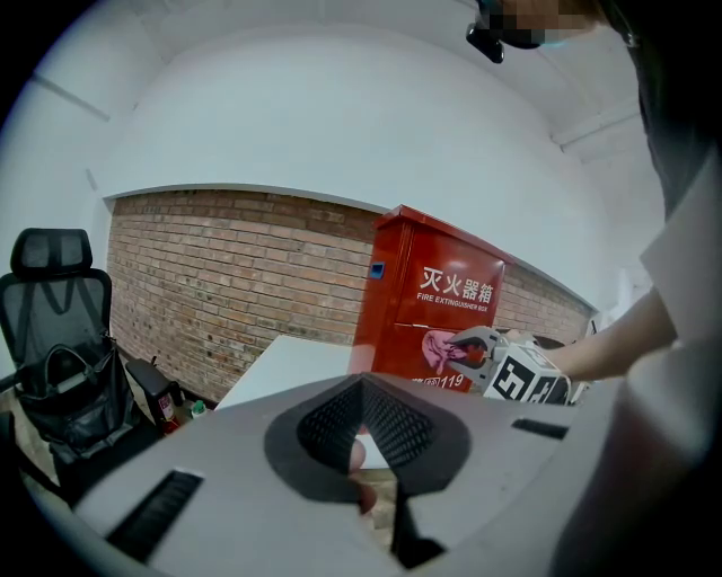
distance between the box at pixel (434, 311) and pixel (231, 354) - 1068 mm
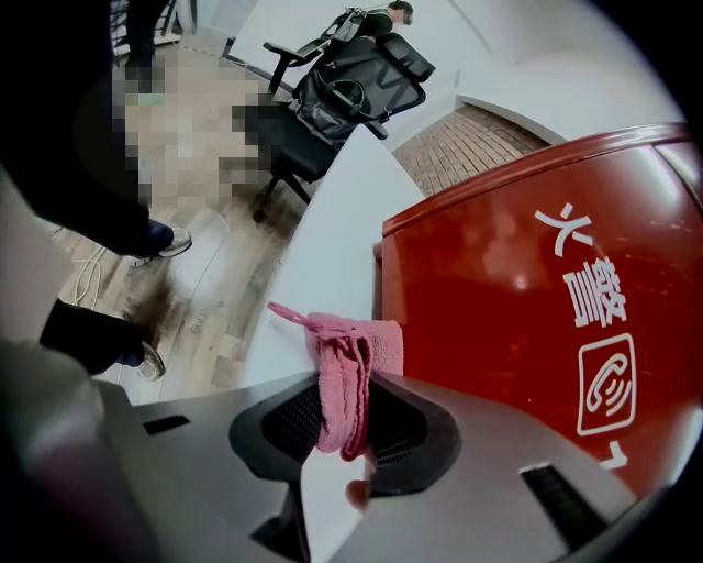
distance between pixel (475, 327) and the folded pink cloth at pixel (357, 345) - 75 mm
